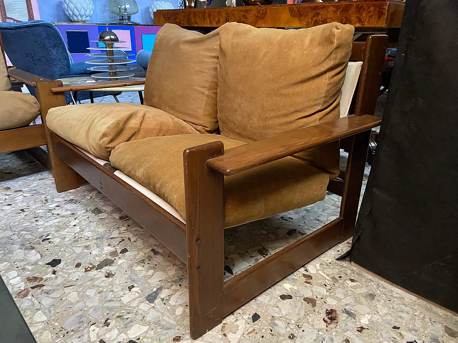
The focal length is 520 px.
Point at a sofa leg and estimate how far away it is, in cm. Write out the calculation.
Pixel: (204, 238)
Opposite edges: (204, 144), (205, 331)
Apparent span = √((205 - 204)² + (331 - 144)²) = 187 px
Real span ≈ 60.7 cm
Distance from the camera = focal length · real span / apparent span = 520 · 60.7 / 187 = 168.8 cm
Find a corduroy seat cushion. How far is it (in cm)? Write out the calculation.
Pixel: (238, 187)
Opposite edges: (110, 158), (324, 196)
Apparent span = √((324 - 110)² + (196 - 158)²) = 217 px
Real span ≈ 80.7 cm
Distance from the camera = focal length · real span / apparent span = 520 · 80.7 / 217 = 193.4 cm
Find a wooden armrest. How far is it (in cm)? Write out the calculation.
Pixel: (289, 143)
Opposite edges: (209, 166), (381, 118)
Apparent span = √((381 - 209)² + (166 - 118)²) = 179 px
Real span ≈ 58.3 cm
Distance from the camera = focal length · real span / apparent span = 520 · 58.3 / 179 = 169.4 cm
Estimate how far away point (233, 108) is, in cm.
218.6
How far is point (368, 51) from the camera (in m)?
1.996
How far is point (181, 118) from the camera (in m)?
2.533
